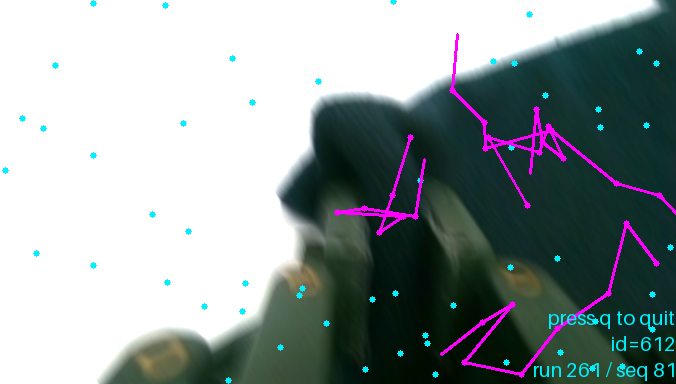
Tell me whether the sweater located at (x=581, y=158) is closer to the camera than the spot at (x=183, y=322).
no
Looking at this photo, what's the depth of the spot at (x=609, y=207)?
11.5 cm
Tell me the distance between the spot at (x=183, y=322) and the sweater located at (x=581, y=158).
12.8 cm
